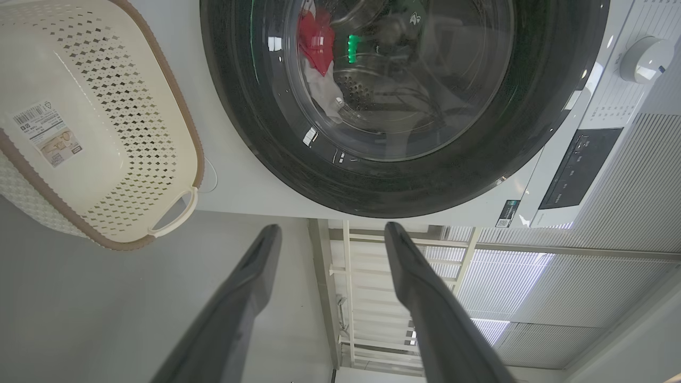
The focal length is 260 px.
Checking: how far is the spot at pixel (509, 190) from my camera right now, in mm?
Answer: ~455 millimetres.
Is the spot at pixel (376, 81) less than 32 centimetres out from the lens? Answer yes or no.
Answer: No.
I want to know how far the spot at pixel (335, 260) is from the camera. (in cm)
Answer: ~212.3 centimetres.
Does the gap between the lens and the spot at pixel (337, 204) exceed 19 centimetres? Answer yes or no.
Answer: Yes.
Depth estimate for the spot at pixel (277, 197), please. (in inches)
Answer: ~21.2 inches.
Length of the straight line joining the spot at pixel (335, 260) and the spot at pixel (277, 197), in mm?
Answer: ~1655 millimetres.
